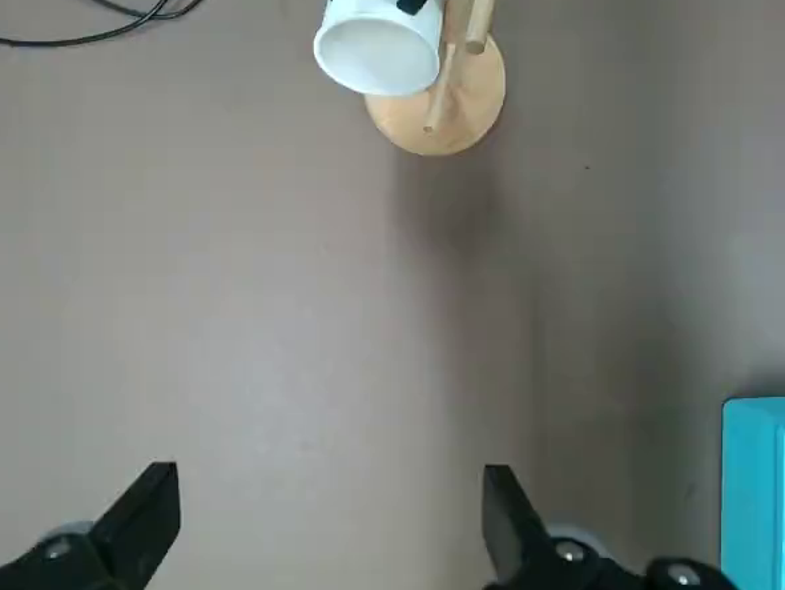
Measured in the wrist cam image, the white mug's vertical distance from the end effector's aim line is 210 mm up.
The horizontal offset in the image from the tool tip to the white mug is 18 mm right.
Measured along the approach axis, the fingertips are short of the white mug by 221 mm.
